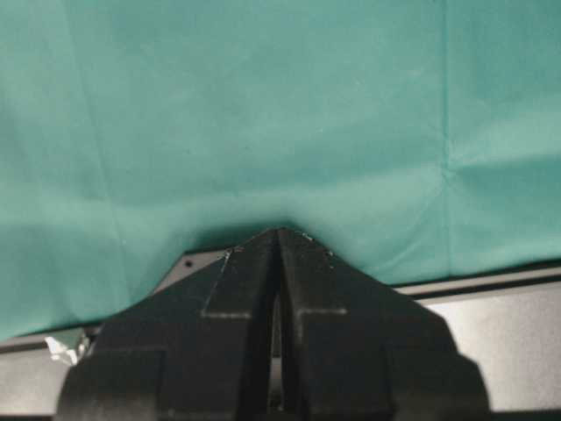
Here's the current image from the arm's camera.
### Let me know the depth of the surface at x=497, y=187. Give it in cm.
42.1 centimeters from the camera.

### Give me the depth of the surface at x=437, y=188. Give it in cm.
Roughly 41.8 centimeters.

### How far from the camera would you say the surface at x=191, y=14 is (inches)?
That's 14.3 inches.

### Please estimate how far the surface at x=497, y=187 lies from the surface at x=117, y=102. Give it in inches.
10.9 inches or so.

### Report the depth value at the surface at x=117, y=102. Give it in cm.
38.0 centimeters, roughly.

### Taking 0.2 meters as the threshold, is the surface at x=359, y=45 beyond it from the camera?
yes

